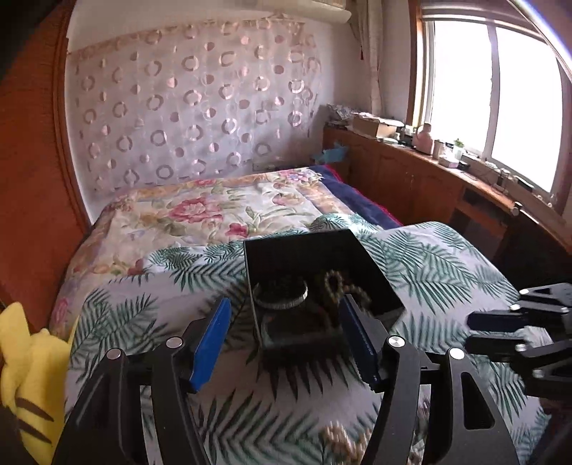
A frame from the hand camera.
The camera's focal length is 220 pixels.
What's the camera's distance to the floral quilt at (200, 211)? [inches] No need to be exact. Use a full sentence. In this image, the depth of the floral quilt at (200, 211) is roughly 38 inches.
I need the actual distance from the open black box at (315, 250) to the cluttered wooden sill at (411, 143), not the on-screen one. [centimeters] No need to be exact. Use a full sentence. From the open black box at (315, 250) to the cluttered wooden sill at (411, 143) it is 177 centimeters.
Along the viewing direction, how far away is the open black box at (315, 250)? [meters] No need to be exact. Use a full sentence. The open black box at (315, 250) sits 0.26 meters from the camera.
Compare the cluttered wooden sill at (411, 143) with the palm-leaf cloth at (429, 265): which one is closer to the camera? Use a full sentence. In the depth comparison of the cluttered wooden sill at (411, 143) and the palm-leaf cloth at (429, 265), the closer one is the palm-leaf cloth.
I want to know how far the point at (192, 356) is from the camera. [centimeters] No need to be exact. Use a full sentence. In camera coordinates, the point at (192, 356) has a depth of 7 centimeters.
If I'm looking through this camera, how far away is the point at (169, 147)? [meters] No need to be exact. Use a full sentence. The point at (169, 147) appears at a camera distance of 1.57 meters.
